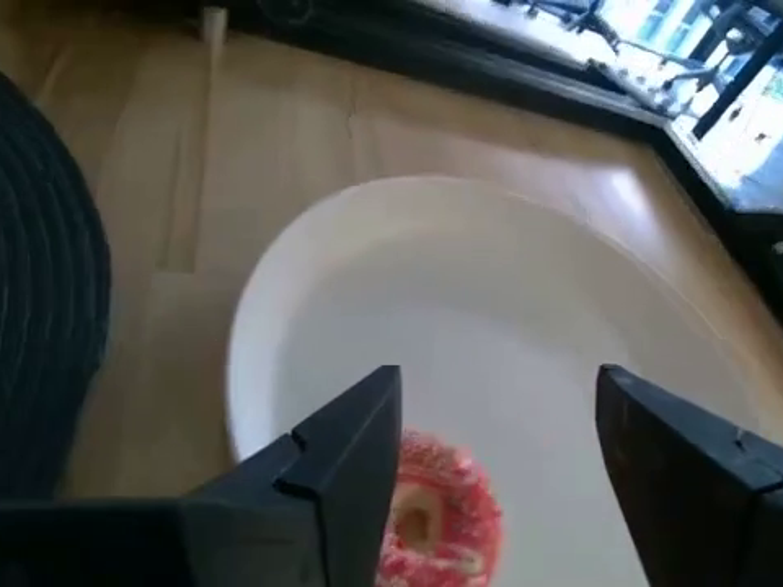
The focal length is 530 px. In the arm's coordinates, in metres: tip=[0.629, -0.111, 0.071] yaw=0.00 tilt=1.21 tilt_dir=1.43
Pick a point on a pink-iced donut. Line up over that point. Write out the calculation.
Pink-iced donut: at (433, 514)
Where the gripper would land: (426, 493)
Offset right in the picture ≈ 0.004 m
Offset up in the picture ≈ -0.004 m
Picture right, in the arm's axes = (cos(yaw), sin(yaw)) = (cos(0.00), sin(0.00)) = (1.000, 0.000)
Picture up, in the arm's axes = (-sin(yaw), cos(yaw)) = (0.000, 1.000)
Move = offset right × picture right + offset up × picture up = 0.004 × (1.000, 0.000) + (-0.004) × (0.000, 1.000) = (0.004, -0.004) m
Target = tip + move = (0.629, -0.111) + (0.004, -0.004) = (0.633, -0.115) m
Distance to move = √(0.004² + (-0.004)²) = 0.006 m
Lined up already (within 0.02 m)? 0.006 < 0.02, so yes
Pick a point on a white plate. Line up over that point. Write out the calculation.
White plate: at (462, 310)
Where the gripper would land: (426, 493)
Offset right in the picture ≈ 0.015 m
Offset up in the picture ≈ 0.082 m
Picture right, in the arm's axes = (cos(yaw), sin(yaw)) = (cos(0.00), sin(0.00)) = (1.000, 0.000)
Picture up, in the arm's axes = (-sin(yaw), cos(yaw)) = (0.000, 1.000)
Move = offset right × picture right + offset up × picture up = 0.015 × (1.000, 0.000) + 0.082 × (0.000, 1.000) = (0.015, 0.082) m
Target = tip + move = (0.629, -0.111) + (0.015, 0.082) = (0.644, -0.029) m
Distance to move = √(0.015² + 0.082²) = 0.083 m
Lined up already (within 0.02 m)? 0.083 ≥ 0.02, so no
